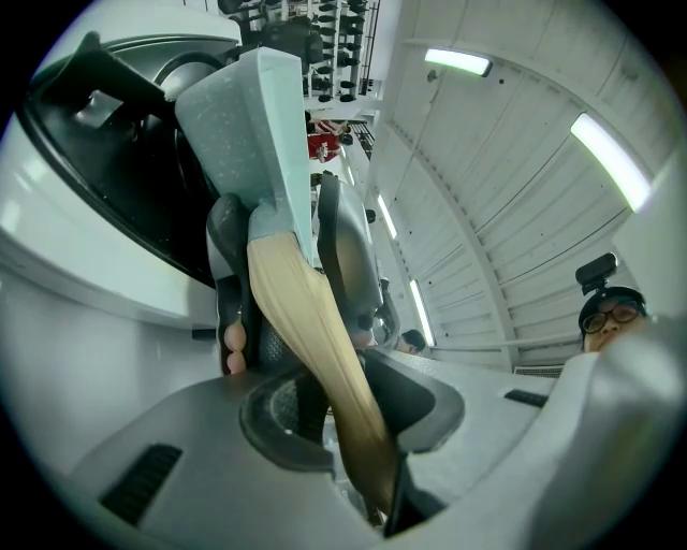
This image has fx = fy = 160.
**Question:** Depth reading at the point at (x=488, y=301)?
**Answer:** approximately 1.47 metres

**Question:** Depth reading at the point at (x=425, y=251)?
**Answer:** approximately 2.85 metres

**Question:** Depth reading at the point at (x=394, y=144)?
**Answer:** approximately 2.86 metres

**Question:** Depth reading at the point at (x=450, y=345)?
**Answer:** approximately 2.38 metres

**Question:** Depth reading at the point at (x=415, y=136)?
**Answer:** approximately 2.15 metres

**Question:** Depth reading at the point at (x=421, y=272)?
**Answer:** approximately 3.09 metres

**Question:** At what distance from the camera does the point at (x=390, y=270) appear?
**Answer:** approximately 4.28 metres

